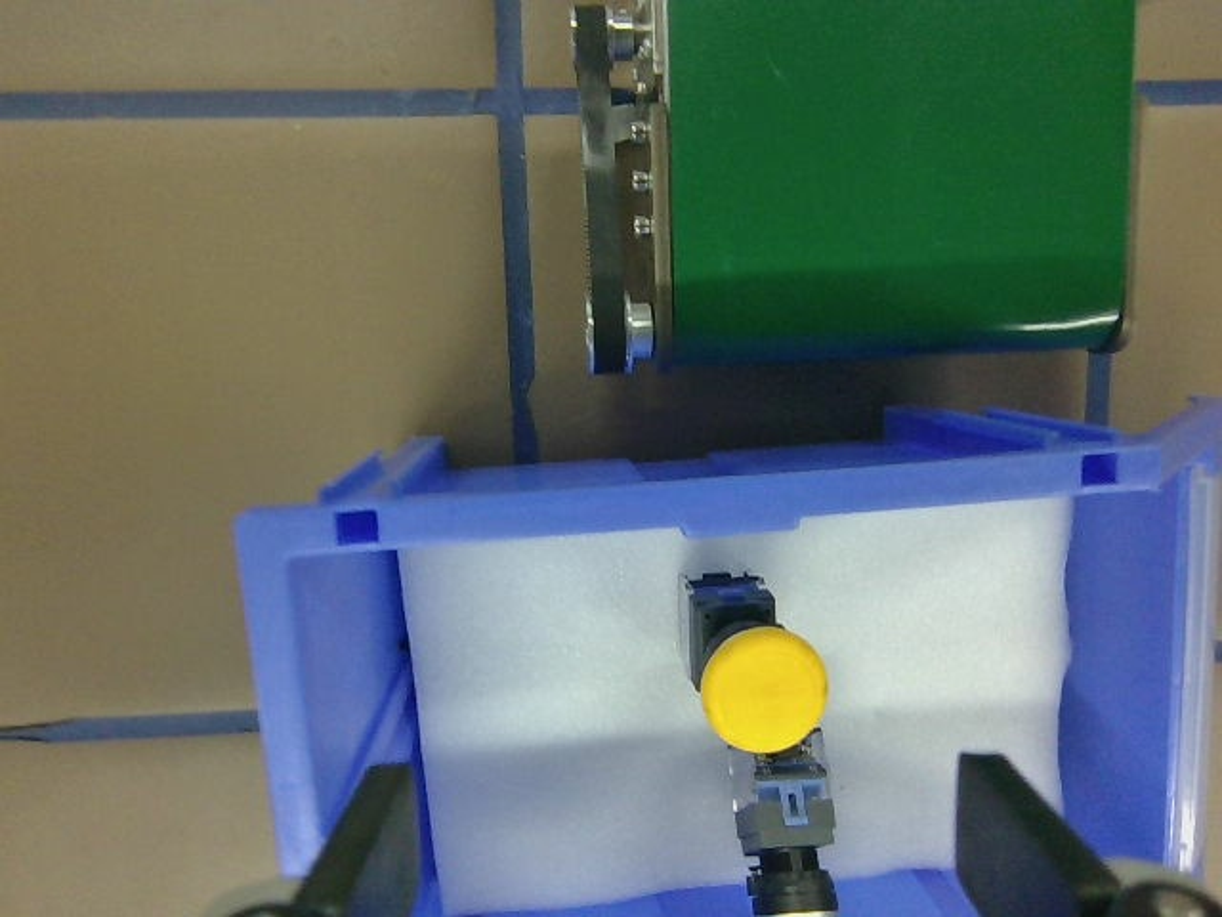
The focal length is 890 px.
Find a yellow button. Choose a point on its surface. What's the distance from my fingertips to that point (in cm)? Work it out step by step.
Where the fingertips would meet: at (680, 778), depth ≈ 16.0 cm
Yellow button: at (766, 677), depth ≈ 26.7 cm
Forward = object depth - fingertip depth = 26.7 - 16.0 = 10.7 cm
Right of the fingertips ≈ 3.4 cm
Down from the fingertips ≈ 0.8 cm
Distance = √(forward² + right² + down²) = √(10.7² + 3.4² + 0.8²) = 11.3 cm
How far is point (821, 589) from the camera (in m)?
0.336
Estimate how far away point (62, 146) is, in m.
0.326
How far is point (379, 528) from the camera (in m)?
0.216
